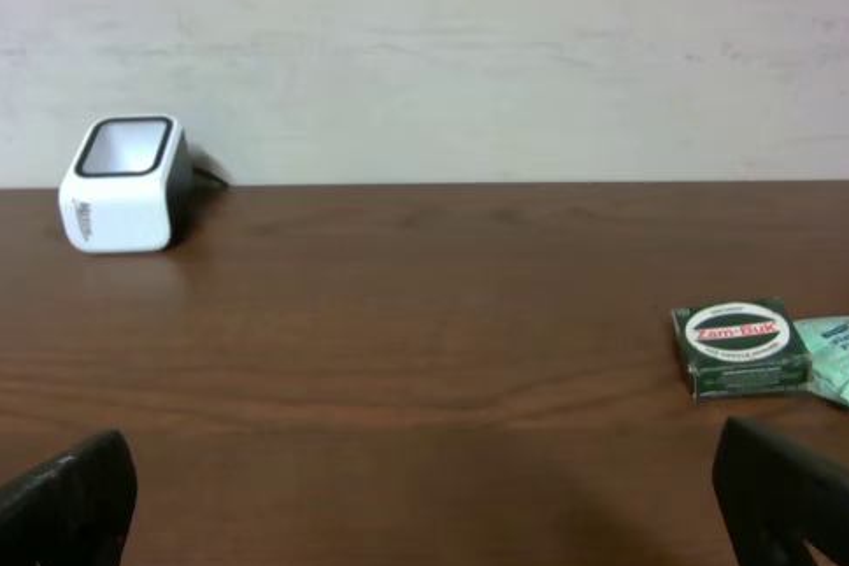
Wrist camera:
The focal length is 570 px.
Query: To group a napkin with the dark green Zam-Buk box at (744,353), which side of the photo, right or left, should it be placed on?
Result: right
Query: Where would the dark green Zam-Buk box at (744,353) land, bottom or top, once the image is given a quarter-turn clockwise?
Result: bottom
